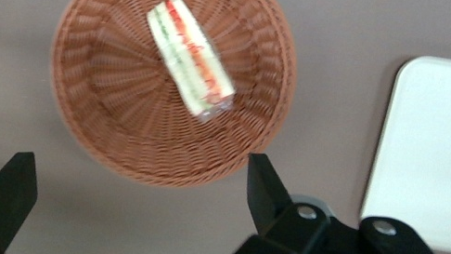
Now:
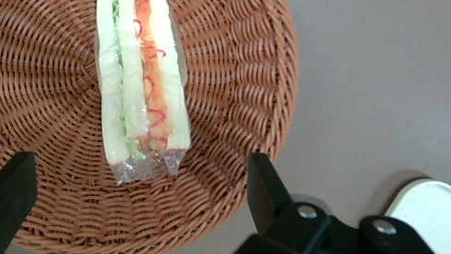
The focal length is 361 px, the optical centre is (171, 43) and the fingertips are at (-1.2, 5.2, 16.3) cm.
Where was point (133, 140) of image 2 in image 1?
[203, 99]
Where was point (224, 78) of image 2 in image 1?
[246, 44]
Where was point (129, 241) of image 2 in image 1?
[224, 163]
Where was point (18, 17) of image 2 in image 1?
[107, 56]
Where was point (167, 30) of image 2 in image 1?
[198, 33]
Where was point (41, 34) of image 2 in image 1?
[123, 60]
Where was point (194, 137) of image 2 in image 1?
[240, 87]
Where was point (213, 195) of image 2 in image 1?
[265, 119]
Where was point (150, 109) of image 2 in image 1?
[205, 80]
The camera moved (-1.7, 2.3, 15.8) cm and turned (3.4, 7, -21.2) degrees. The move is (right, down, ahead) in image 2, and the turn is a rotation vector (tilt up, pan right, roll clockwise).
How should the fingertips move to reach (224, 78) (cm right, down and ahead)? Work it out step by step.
In image 1: (246, 44)
Lens distortion: small
With the camera's turn undone = (246, 44) rotated by (-3.4, -7, 21.2) degrees = (193, 84)
Disparity in x = 193 − 224 = -31 px
Pixels from centre = 193 − 171 = 22 px
Depth = (focal length × move right − pixels from centre × move ahead) ÷ disparity = (361 × (-1.7) − 22 × 15.8) ÷ (-31) = (-613.7 − 347.6) ÷ (-31) = -961.3 ÷ (-31) = 31.0 cm
Right of the camera = (x − centre x) × depth ÷ focal length = (224 − 171) × 31.0 ÷ 361 = 4.6 cm
Down from the camera = (y − centre y) × depth ÷ focal length = (78 − 43) × 31.0 ÷ 361 = 3.0 cm
Offset = (right, down, depth) − fingertips = (4.6, 3.0, 31.0) − (-1.2, 5.2, 16.3) = (5.8, -2.2, 14.7) cm
Would the fingertips close on that exact spot? no
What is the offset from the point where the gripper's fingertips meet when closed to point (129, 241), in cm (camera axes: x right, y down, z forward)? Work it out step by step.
In image 1: (224, 163)
Lens distortion: small
With the camera's turn undone = (224, 163) rotated by (-3.4, -7, 21.2) degrees = (129, 190)
Disparity in y = 190 − 241 = -51 px
Pixels from centre = 190 − 43 = 147 px
Depth = (focal length × move down − pixels from centre × move ahead) ÷ disparity = (361 × 2.3 − 147 × 15.8) ÷ (-51) = (830.3 − 2322.6) ÷ (-51) = -1492.3 ÷ (-51) = 29.3 cm
Right of the camera = (x − centre x) × depth ÷ focal length = (129 − 171) × 29.3 ÷ 361 = -3.4 cm
Down from the camera = (y − centre y) × depth ÷ focal length = (241 − 43) × 29.3 ÷ 361 = 16.1 cm
Offset = (right, down, depth) − fingertips = (-3.4, 16.1, 29.3) − (-1.2, 5.2, 16.3) = (-2.2, 10.9, 13.0) cm
Would the fingertips close on that exact spot? no
